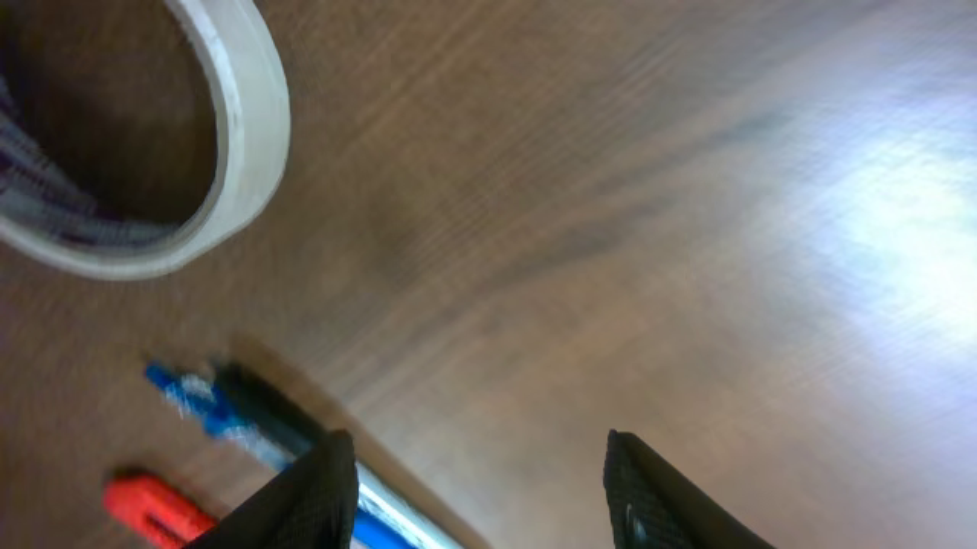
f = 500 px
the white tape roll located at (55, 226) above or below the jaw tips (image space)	above
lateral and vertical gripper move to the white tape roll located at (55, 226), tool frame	12.2 cm left / 2.5 cm up
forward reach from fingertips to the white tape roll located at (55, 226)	5.9 cm
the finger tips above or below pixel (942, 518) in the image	above
